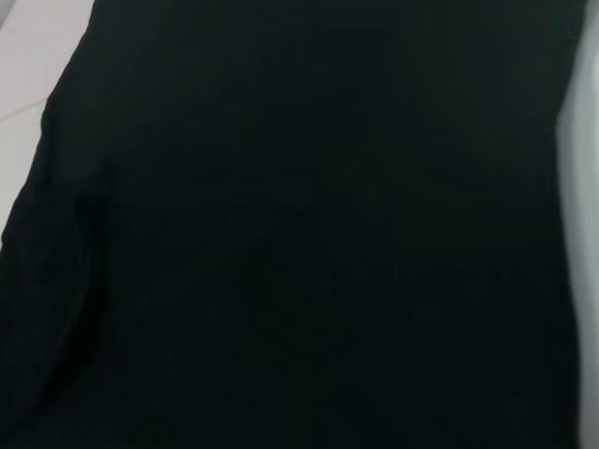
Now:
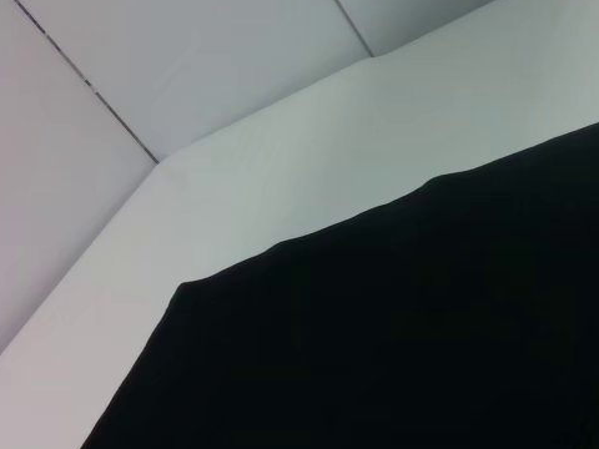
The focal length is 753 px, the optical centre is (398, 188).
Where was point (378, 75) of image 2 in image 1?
out of view
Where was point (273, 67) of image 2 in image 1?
out of view
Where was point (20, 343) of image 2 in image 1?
[19, 6]
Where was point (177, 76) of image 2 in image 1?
out of view
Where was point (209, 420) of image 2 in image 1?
[191, 23]
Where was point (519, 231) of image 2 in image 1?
out of view
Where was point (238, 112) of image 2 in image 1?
out of view
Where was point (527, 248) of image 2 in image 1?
out of view
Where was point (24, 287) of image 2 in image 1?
out of view
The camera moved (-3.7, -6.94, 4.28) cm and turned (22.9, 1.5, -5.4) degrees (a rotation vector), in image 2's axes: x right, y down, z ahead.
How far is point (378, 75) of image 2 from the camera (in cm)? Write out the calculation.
Same point in image 1: out of view, so can't triangulate
Depth by eye ≈ 94.5 cm
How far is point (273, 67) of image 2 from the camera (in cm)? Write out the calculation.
Same point in image 1: out of view, so can't triangulate
Depth by eye ≈ 106.1 cm
